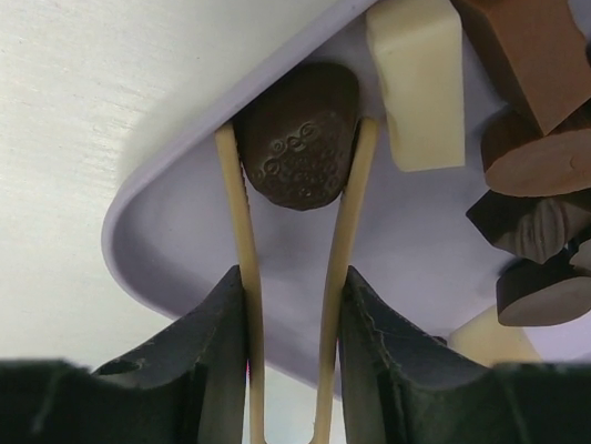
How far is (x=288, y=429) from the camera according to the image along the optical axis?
259 mm

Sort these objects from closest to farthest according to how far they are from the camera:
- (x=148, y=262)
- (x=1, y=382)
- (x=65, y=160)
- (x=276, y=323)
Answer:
(x=1, y=382) → (x=65, y=160) → (x=148, y=262) → (x=276, y=323)

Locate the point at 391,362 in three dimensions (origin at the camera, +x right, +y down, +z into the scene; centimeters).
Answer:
(1.5, 2.2, 7.5)

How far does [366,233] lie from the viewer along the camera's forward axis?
0.151 m

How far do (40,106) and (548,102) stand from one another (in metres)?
0.112

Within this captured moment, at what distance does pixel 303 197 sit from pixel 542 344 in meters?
0.165

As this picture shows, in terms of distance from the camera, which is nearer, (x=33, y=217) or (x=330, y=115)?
(x=330, y=115)

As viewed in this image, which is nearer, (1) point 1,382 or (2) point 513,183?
(1) point 1,382

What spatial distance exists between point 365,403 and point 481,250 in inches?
4.03

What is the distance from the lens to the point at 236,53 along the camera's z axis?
0.346 feet

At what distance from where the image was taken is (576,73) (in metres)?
0.096

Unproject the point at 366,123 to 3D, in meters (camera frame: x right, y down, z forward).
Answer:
(0.017, -0.023, 0.113)

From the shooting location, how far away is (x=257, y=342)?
13.2cm

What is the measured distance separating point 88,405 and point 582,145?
11.6 centimetres

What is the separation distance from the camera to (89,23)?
0.098 m

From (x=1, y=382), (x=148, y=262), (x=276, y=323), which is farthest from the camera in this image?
(x=276, y=323)

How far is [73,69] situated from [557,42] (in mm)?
99

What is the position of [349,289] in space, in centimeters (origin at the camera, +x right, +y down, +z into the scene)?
(1.4, 1.7, 12.0)

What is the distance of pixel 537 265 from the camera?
16.2cm

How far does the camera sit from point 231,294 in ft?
0.376

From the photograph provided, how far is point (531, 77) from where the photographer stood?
0.094m

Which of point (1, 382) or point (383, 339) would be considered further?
point (383, 339)

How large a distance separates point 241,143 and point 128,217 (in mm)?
40
